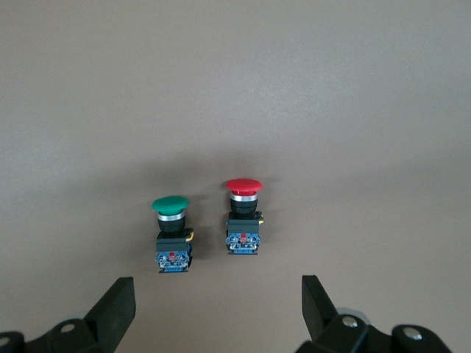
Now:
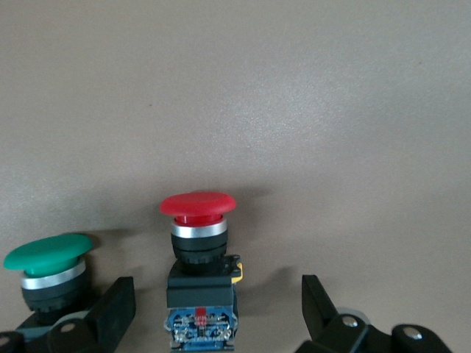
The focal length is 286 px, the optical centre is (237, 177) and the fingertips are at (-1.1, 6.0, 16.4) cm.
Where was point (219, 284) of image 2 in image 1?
[252, 223]
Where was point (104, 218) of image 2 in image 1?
[192, 189]
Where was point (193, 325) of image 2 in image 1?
[239, 241]
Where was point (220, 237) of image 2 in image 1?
[254, 202]
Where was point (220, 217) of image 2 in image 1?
[255, 192]
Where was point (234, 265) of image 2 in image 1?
[259, 215]
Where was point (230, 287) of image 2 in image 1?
[258, 225]
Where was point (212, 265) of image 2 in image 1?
[249, 214]
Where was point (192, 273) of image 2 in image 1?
[239, 218]
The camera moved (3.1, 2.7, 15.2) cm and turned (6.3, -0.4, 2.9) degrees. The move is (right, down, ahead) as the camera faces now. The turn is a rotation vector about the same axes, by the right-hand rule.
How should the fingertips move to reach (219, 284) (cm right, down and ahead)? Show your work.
Same point in image 1: (252, 223)
Lens distortion: small
Without the rotation = (252, 223) rotated by (-6.3, 0.4, -2.9) degrees = (258, 255)
Shift in x = 258 - 219 = 39 px
Pixels from centre = 258 - 237 = 21 px
Depth = (focal length · move right - pixels from centre · move ahead) / shift = (286 · 3.1 - 21 · 15.2) / 39 = (886.6 - 319.2) / 39 = 567.4 / 39 = 14.5 cm
Right of the camera = (x - centre x) · depth / focal length = (219 - 237) · 14.5 / 286 = -0.9 cm
Down from the camera = (y - centre y) · depth / focal length = (284 - 177) · 14.5 / 286 = 5.4 cm
Offset = (right, down, depth) - fingertips = (-0.9, 5.4, 14.5) - (-1.1, 6.0, 16.4) = (0.2, -0.6, -1.9) cm
Would the fingertips close on that exact spot? yes
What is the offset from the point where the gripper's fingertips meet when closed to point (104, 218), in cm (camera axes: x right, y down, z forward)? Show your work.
Same point in image 1: (192, 189)
Lens distortion: small
Without the rotation = (192, 189) rotated by (-6.3, 0.4, -2.9) degrees = (195, 223)
Shift in x = 195 - 104 = 91 px
Pixels from centre = 195 - 237 = -42 px
Depth = (focal length · move right - pixels from centre · move ahead) / shift = (286 · 3.1 - (-42) · 15.2) / 91 = (886.6 - (-638.4)) / 91 = 1525 / 91 = 16.8 cm
Right of the camera = (x - centre x) · depth / focal length = (104 - 237) · 16.8 / 286 = -7.8 cm
Down from the camera = (y - centre y) · depth / focal length = (218 - 177) · 16.8 / 286 = 2.4 cm
Offset = (right, down, depth) - fingertips = (-7.8, 2.4, 16.8) - (-1.1, 6.0, 16.4) = (-6.7, -3.6, 0.4) cm
Would the fingertips close on that exact spot? no
